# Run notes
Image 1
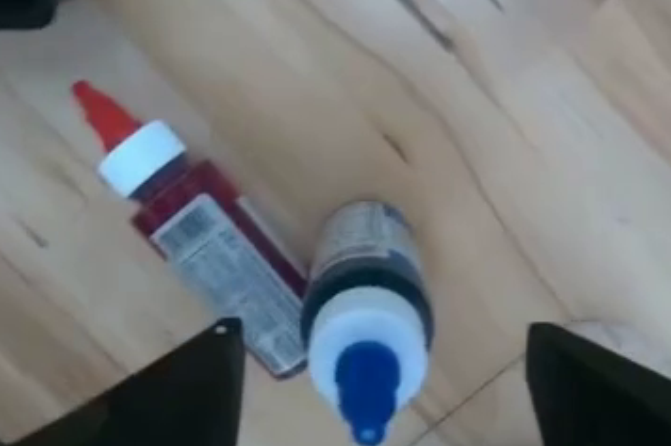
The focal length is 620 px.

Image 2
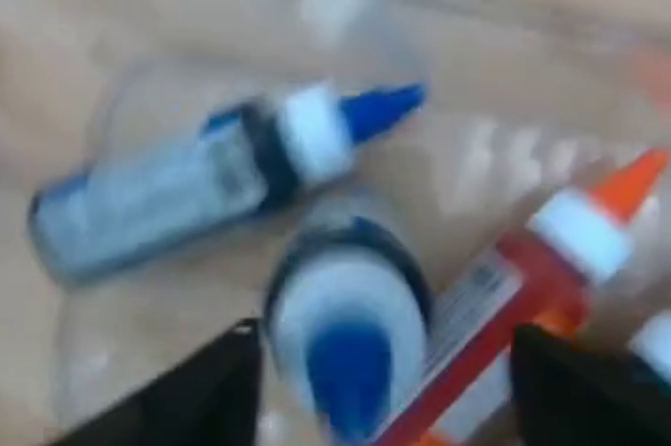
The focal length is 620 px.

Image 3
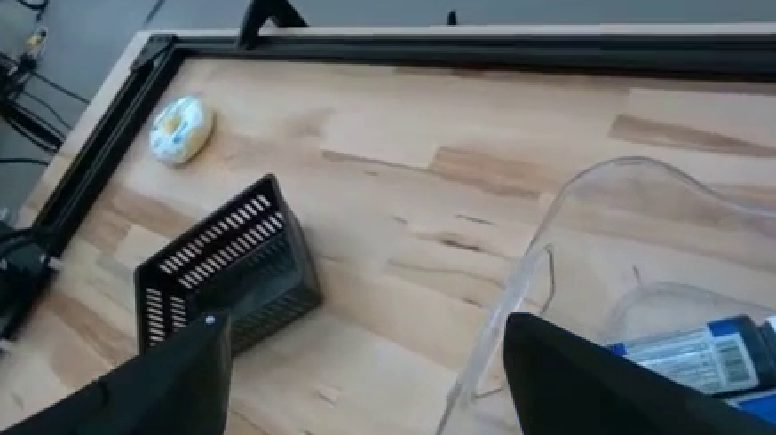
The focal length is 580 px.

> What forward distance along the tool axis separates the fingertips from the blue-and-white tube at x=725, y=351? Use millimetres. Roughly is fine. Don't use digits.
One hundred twenty-four millimetres
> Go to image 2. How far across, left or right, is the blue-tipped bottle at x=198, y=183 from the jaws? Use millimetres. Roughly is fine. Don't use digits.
Forty-seven millimetres to the left
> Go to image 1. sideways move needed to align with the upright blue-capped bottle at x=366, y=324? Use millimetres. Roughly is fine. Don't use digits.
Two millimetres to the left
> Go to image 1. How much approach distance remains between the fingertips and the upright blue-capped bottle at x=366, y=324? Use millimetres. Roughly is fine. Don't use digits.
Twenty-seven millimetres
